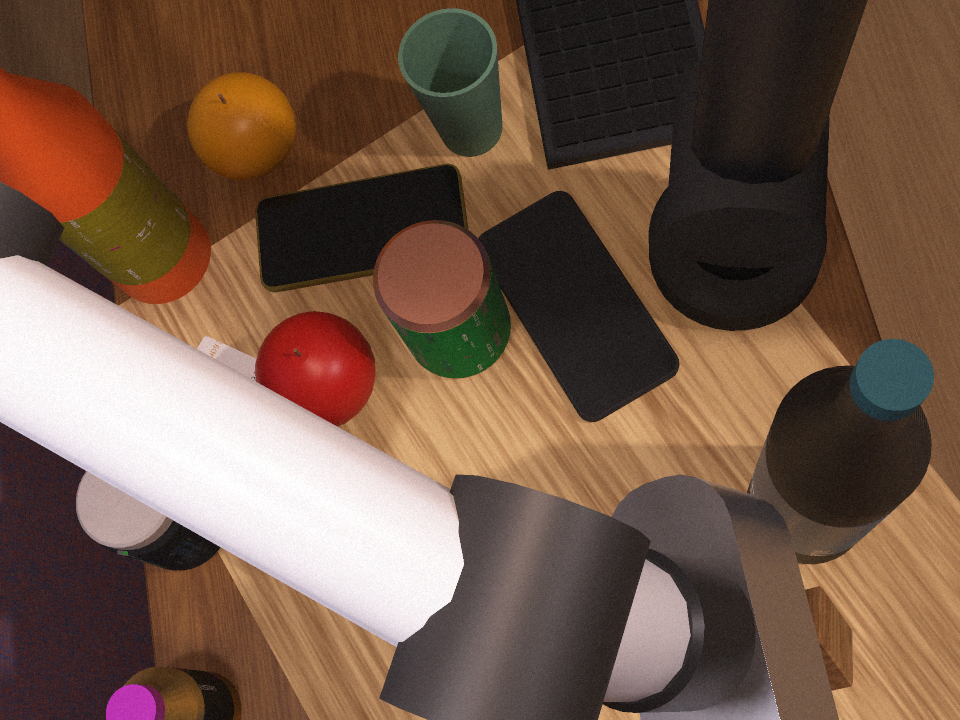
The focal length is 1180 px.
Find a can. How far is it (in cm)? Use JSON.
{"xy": [443, 298], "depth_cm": 71.4}
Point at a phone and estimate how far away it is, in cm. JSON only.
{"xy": [578, 307], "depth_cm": 80.8}
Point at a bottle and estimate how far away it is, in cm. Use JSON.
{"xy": [847, 448], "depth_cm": 53.2}
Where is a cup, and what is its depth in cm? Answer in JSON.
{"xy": [452, 66], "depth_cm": 83.0}
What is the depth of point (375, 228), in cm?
84.8
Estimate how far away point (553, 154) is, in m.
0.838
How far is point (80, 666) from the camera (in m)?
1.152
